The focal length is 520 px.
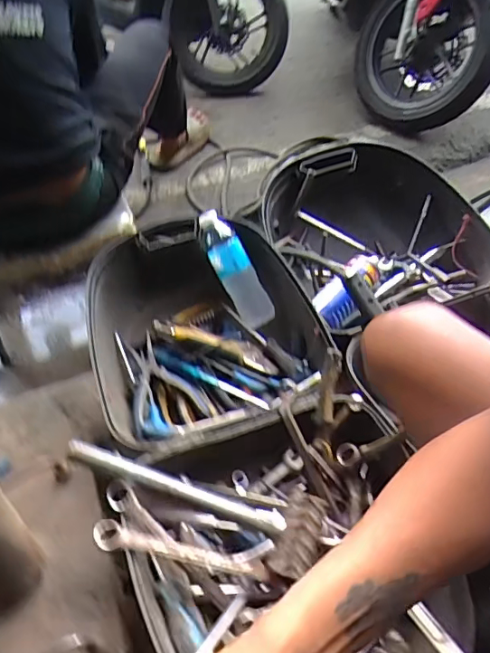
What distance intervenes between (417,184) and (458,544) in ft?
3.192

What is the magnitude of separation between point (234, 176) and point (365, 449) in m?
1.375

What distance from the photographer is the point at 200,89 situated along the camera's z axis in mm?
2174

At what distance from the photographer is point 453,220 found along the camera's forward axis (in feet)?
3.575

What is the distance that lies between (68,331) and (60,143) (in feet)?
2.226

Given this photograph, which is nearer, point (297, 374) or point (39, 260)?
point (297, 374)

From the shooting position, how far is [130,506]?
634 mm

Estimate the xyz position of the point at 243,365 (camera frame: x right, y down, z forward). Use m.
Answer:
(-0.002, 0.067, 0.888)

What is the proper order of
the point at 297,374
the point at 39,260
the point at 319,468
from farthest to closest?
1. the point at 39,260
2. the point at 297,374
3. the point at 319,468

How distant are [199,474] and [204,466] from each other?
0.049 ft

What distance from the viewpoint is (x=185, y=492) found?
649 mm

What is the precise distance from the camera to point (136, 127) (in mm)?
1164

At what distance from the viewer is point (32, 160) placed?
3.015 feet

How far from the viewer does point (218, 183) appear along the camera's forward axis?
180.3 cm

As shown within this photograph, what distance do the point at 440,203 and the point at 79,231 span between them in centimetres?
76.5

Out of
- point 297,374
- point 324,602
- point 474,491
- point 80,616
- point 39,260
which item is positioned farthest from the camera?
point 39,260

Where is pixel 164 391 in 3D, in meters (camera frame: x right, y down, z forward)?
(-0.138, 0.110, 0.885)

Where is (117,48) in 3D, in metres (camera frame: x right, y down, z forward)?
(-0.326, -0.708, 1.321)

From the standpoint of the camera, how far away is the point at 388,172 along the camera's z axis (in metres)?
1.149

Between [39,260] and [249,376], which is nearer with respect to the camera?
[249,376]

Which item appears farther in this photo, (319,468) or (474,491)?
(319,468)

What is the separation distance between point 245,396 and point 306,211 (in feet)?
1.461

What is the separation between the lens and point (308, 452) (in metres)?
0.725
